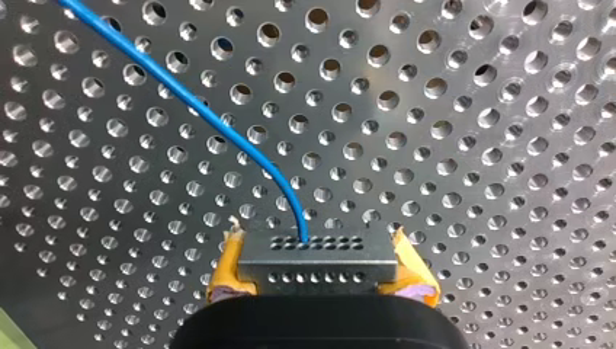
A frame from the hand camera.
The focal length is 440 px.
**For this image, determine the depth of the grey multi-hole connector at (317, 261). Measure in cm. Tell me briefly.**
The camera is separated from the grey multi-hole connector at (317, 261) by 11.4cm.

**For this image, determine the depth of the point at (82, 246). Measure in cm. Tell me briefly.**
The camera is separated from the point at (82, 246) by 24.5cm.

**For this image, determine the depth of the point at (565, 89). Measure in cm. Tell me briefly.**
The camera is separated from the point at (565, 89) by 18.4cm.

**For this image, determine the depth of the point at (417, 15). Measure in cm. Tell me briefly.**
The camera is separated from the point at (417, 15) by 16.9cm.

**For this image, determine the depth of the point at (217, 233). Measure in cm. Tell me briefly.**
The camera is separated from the point at (217, 233) by 23.3cm.

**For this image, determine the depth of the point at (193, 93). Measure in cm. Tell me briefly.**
The camera is separated from the point at (193, 93) by 18.9cm.

